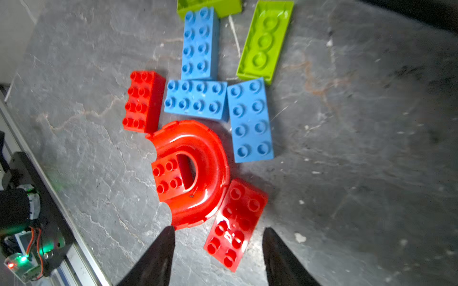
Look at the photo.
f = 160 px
Give the two-axis move, ignoring depth, that centers the gripper on the red arch.
left: 0.019 meters; up: 0.010 meters
For alignment with the red brick, how should the TCP move sideways and vertically in the tool frame?
left: 0.080 meters; up: 0.048 meters
How far forward along the approach axis does the red arch sit relative to the gripper's fingertips?
0.071 meters
How far must the end effector move forward until its tips are level with the red brick?
0.115 meters
